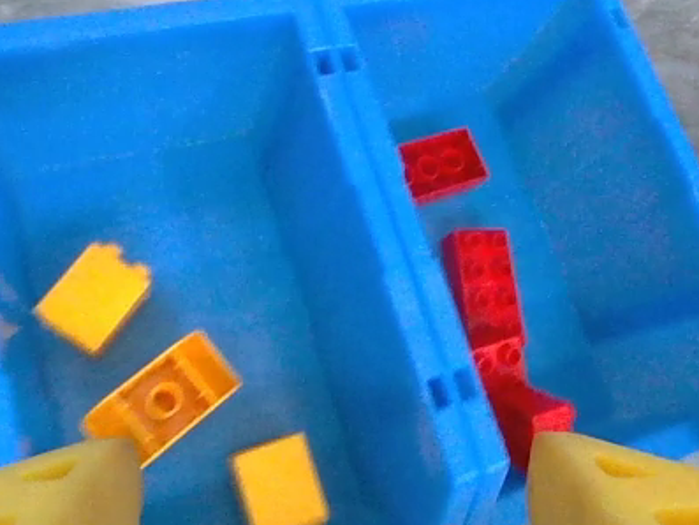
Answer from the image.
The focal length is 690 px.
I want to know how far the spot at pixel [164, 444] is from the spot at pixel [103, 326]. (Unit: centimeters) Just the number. 5.7
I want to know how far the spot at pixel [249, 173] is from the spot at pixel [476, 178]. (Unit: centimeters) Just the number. 12.4
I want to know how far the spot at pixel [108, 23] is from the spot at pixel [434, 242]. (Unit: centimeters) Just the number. 20.9
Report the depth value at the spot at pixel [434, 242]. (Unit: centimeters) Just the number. 38.8
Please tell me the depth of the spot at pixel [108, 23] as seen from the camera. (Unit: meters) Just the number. 0.251
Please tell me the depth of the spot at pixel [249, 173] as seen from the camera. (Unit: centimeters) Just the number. 36.7
